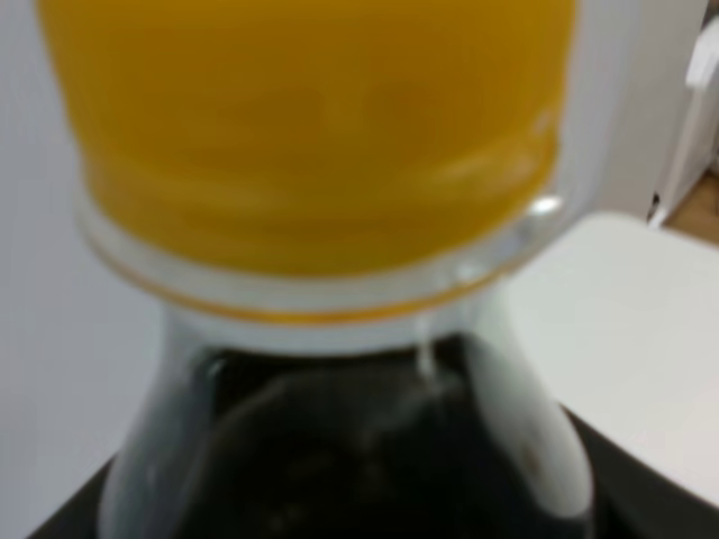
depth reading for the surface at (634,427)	36 centimeters
